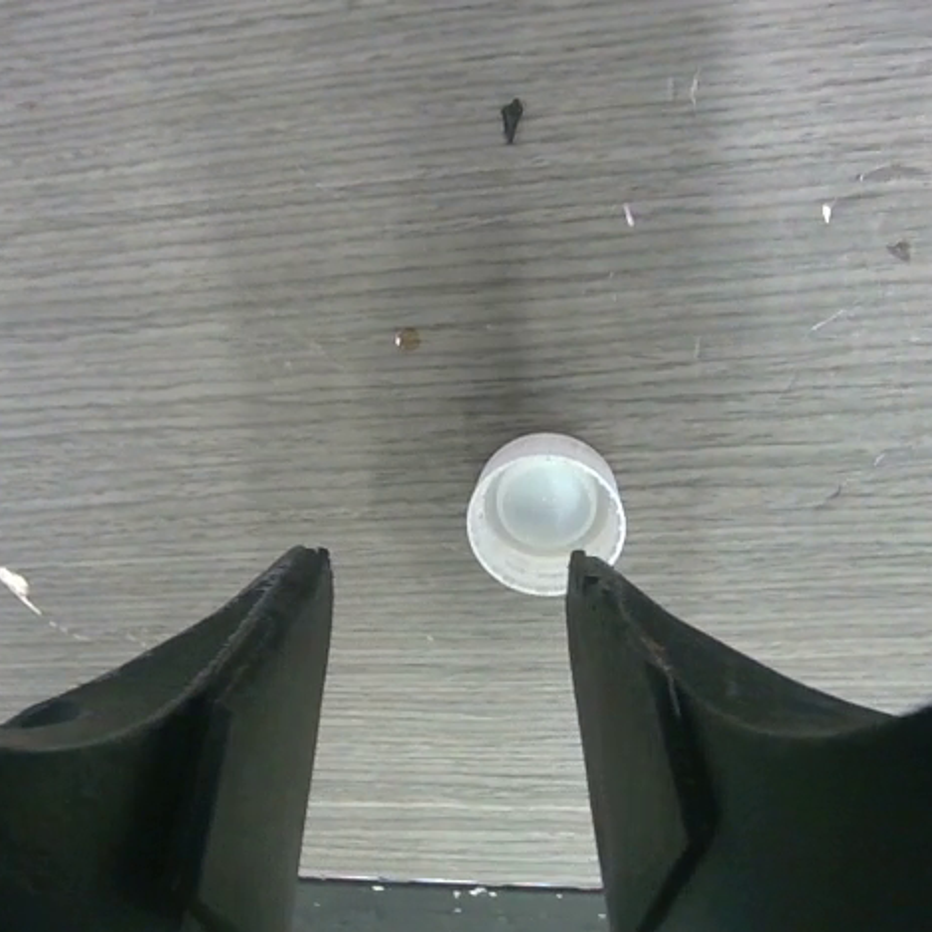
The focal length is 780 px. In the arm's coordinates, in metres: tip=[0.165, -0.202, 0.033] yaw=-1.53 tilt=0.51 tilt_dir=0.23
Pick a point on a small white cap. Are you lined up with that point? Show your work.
Small white cap: pixel (545, 505)
Going straight down, the gripper lands at: (459, 526)
Error right in the image ≈ 0.018 m
Error up in the image ≈ 0.008 m
Image right, in the arm's axes = (cos(yaw), sin(yaw)) = (cos(-1.53), sin(-1.53)) = (0.041, -0.999)
Image up, in the arm's axes = (-sin(yaw), cos(yaw)) = (0.999, 0.041)
Move = error right · image right + error up · image up = 0.018 · (0.041, -0.999) + 0.008 · (0.999, 0.041) = (0.009, -0.018) m
Goal = tip + move = (0.165, -0.202) + (0.009, -0.018) = (0.174, -0.220) m
Distance to move = √(0.009² + (-0.018)²) = 0.02012 m
Lined up (within 0.02 m)? 0.02012 ≥ 0.02, so no
